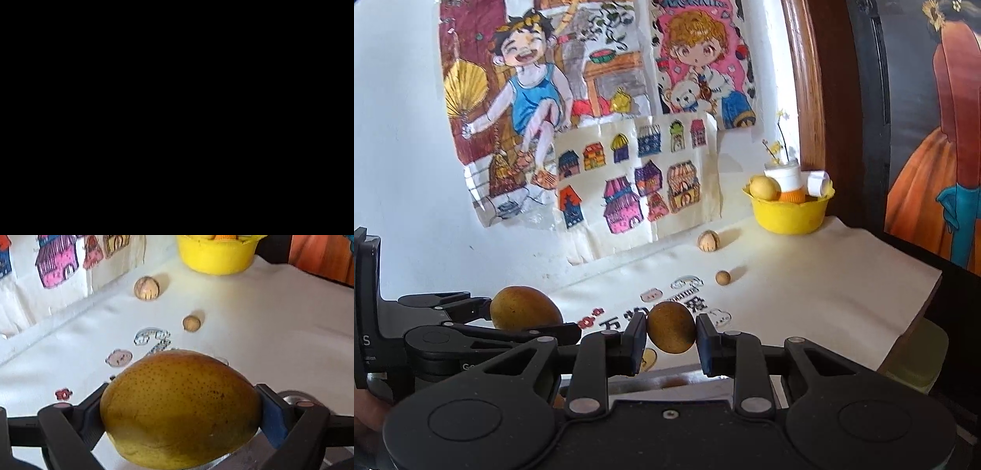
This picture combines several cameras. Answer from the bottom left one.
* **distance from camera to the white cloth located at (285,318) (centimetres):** 54.1
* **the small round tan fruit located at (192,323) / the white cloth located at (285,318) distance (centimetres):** 17.7
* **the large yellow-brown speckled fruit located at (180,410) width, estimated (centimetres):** 5.8
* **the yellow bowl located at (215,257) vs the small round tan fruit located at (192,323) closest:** small round tan fruit
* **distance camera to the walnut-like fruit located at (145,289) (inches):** 22.1
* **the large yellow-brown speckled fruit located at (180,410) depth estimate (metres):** 0.103
